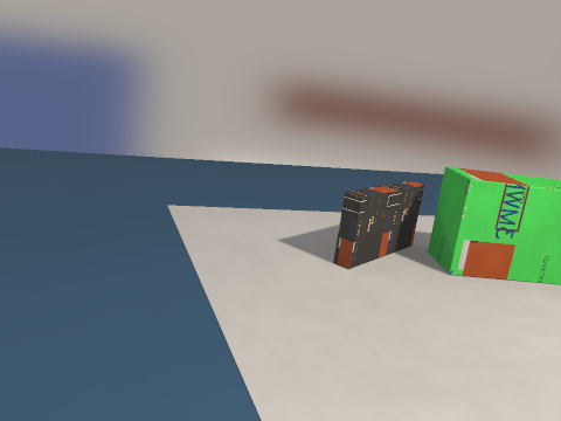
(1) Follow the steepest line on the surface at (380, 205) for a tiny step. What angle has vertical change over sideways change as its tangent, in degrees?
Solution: 90
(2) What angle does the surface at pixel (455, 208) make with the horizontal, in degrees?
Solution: 90
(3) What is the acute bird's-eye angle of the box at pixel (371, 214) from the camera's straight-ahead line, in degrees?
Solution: 38
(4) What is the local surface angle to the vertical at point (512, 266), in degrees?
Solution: 0
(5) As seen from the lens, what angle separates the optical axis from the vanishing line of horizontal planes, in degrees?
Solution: 15
